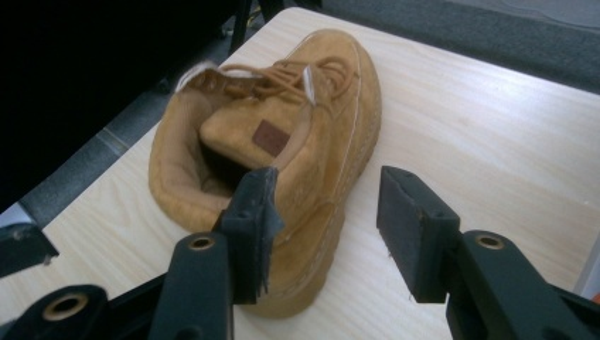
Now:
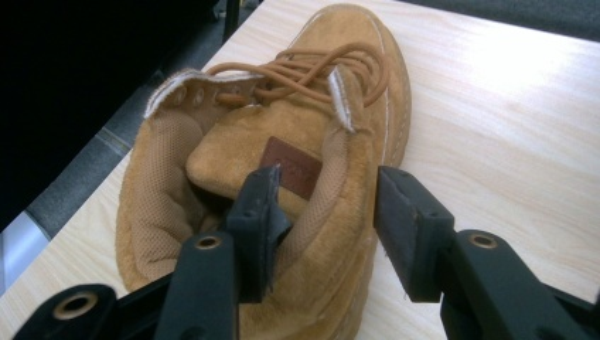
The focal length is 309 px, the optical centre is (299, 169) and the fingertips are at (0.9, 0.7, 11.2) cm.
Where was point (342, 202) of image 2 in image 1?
[304, 149]
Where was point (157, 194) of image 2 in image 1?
[180, 144]
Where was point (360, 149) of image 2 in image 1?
[319, 116]
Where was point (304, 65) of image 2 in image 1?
[294, 72]
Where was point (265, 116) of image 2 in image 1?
[260, 108]
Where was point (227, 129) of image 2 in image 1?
[231, 111]
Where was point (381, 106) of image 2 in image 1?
[351, 107]
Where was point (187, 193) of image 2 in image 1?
[198, 151]
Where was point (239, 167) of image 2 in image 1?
[238, 135]
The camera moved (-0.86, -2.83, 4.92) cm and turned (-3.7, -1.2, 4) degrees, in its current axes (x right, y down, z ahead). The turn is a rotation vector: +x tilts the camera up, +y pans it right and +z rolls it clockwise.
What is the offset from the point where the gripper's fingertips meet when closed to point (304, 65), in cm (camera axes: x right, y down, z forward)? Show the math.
Match in image 1: (294, 72)
Lens distortion: small
With the camera's turn undone = (294, 72) rotated by (3.7, 1.2, -4) degrees = (293, 50)
Disparity in y = 50 - 65 = -15 px
Pixels from centre = 50 - 169 = -119 px
Depth = (focal length * move down - pixels from centre * move ahead) / disparity = (309 * (-2.83) - (-119) * 4.92) / (-15) = (-874.47 - (-585.48)) / (-15) = -288.99 / (-15) = 19.3 cm
Right of the camera = (x - centre x) * depth / focal length = (304 - 299) * 19.3 / 309 = 0.3 cm
Down from the camera = (y - centre y) * depth / focal length = (65 - 169) * 19.3 / 309 = -6.5 cm
Offset = (right, down, depth) - fingertips = (0.3, -6.5, 19.3) - (0.9, 0.7, 11.2) = (-0.6, -7.2, 8.1) cm
If I closed now, would that point be between the fingertips? no
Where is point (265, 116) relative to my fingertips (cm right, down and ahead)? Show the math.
Match in image 1: (260, 108)
Lens distortion: small
With the camera's turn undone = (260, 108) rotated by (3.7, 1.2, -4) degrees = (261, 90)
Disparity in y = 90 - 116 = -26 px
Pixels from centre = 90 - 169 = -79 px
Depth = (focal length * move down - pixels from centre * move ahead) / disparity = (309 * (-2.83) - (-79) * 4.92) / (-26) = (-874.47 - (-388.68)) / (-26) = -485.79 / (-26) = 18.7 cm
Right of the camera = (x - centre x) * depth / focal length = (265 - 299) * 18.7 / 309 = -2.1 cm
Down from the camera = (y - centre y) * depth / focal length = (116 - 169) * 18.7 / 309 = -3.2 cm
Offset = (right, down, depth) - fingertips = (-2.1, -3.2, 18.7) - (0.9, 0.7, 11.2) = (-3.0, -3.9, 7.5) cm
If I closed now, would that point be between the fingertips? no
